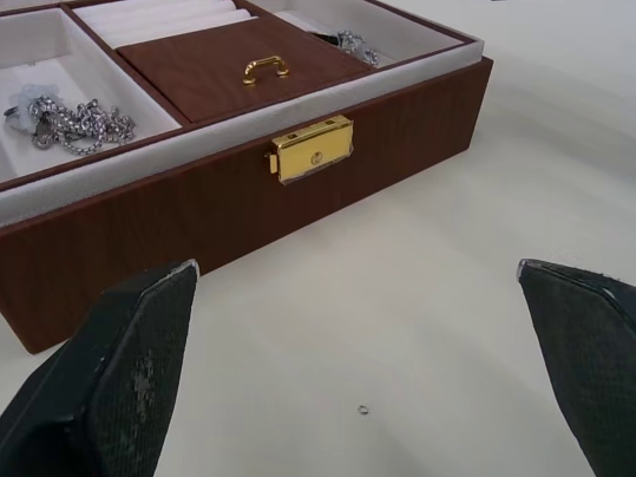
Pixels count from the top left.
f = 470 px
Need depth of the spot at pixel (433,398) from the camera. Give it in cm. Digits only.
14.5
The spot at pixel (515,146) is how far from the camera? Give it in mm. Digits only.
256
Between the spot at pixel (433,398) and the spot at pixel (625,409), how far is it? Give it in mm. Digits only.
82
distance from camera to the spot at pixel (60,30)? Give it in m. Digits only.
0.243
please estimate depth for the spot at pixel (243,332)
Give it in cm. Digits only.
16.2
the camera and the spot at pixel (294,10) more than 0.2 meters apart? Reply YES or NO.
YES
